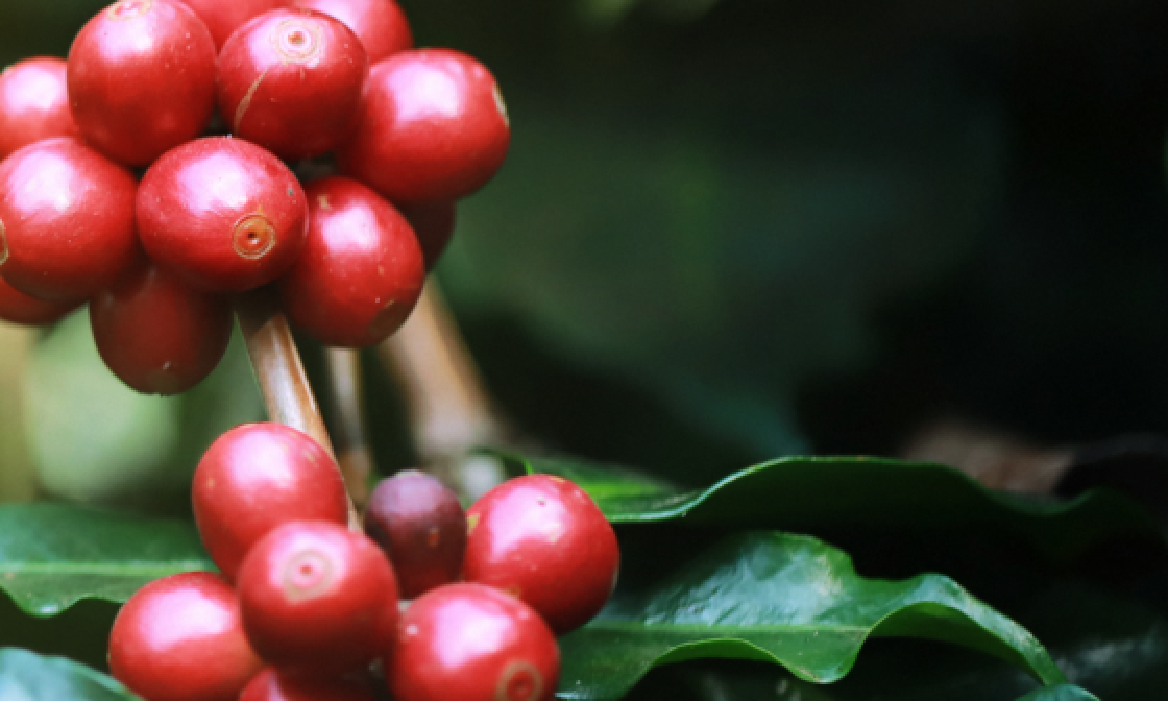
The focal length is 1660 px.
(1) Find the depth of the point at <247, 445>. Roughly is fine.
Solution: 122 mm
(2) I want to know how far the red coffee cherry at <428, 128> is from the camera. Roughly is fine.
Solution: 140 mm
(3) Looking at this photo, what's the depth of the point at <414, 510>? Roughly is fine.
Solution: 120 mm
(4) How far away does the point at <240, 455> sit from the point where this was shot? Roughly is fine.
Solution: 122 mm
